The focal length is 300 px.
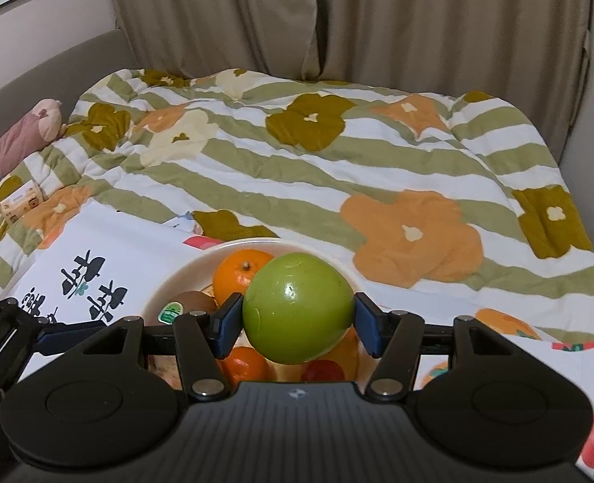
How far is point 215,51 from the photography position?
3.798ft

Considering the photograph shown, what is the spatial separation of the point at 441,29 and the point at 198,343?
1.186m

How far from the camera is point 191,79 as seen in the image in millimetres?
1306

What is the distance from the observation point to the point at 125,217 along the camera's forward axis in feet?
1.226

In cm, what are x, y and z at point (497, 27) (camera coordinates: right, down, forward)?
(71.2, -73.8, 68.6)

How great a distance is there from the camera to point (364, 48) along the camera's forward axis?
0.952 m

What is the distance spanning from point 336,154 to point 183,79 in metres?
1.096

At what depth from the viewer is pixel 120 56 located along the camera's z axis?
45.64 inches

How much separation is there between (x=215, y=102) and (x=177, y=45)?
2.021ft

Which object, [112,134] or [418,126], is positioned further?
[112,134]

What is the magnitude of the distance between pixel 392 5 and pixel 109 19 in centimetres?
143.6

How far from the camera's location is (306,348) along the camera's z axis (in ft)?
0.388

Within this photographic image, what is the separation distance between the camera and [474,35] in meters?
0.753

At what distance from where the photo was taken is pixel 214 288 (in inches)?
9.34

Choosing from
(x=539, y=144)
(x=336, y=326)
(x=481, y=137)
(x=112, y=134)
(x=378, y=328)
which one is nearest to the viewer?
(x=378, y=328)

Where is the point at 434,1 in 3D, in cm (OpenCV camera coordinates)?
(48.2, -82.1, 71.9)

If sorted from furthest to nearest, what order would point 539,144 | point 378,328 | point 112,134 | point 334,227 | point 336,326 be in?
point 112,134
point 539,144
point 334,227
point 336,326
point 378,328

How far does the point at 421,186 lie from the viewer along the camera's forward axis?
0.598 m

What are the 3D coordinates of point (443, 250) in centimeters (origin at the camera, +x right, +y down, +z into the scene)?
(25.8, 1.8, 49.3)

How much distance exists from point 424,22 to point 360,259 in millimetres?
922

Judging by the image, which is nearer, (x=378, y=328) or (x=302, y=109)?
(x=378, y=328)

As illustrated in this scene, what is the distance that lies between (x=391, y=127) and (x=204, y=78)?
39.25 inches

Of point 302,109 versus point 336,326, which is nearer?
point 336,326
